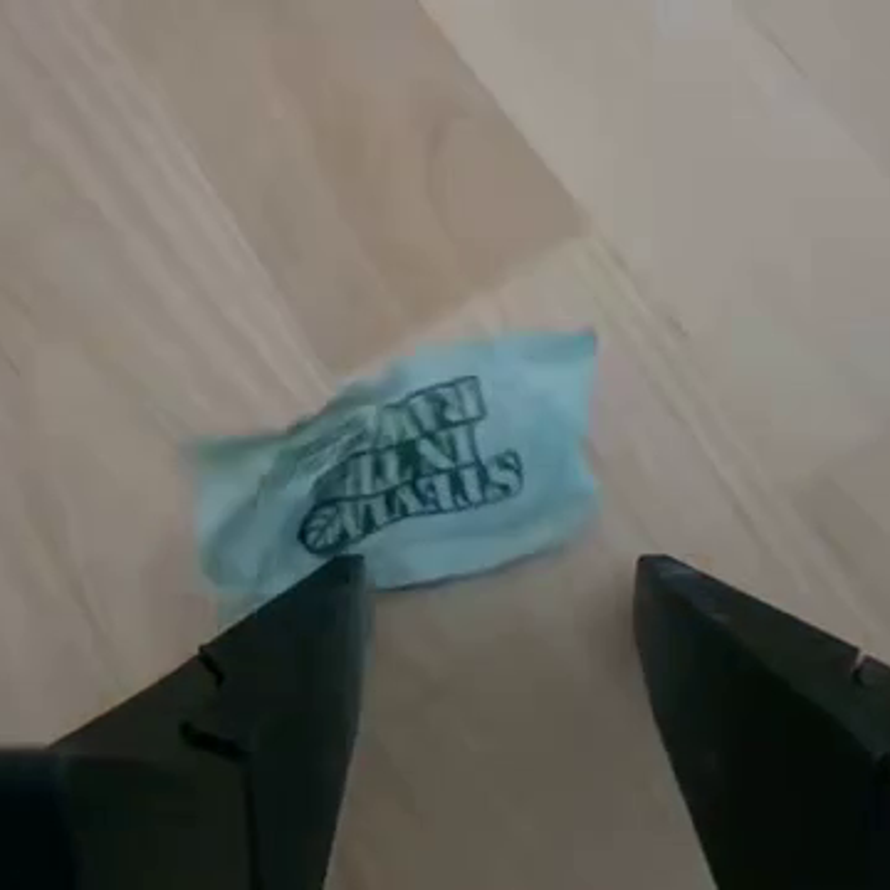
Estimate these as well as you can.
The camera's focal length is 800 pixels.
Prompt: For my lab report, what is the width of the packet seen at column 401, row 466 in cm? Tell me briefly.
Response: The true width of the packet seen at column 401, row 466 is 3.3 centimeters.

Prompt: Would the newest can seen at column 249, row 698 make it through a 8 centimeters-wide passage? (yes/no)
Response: I can't find the newest can in this picture.

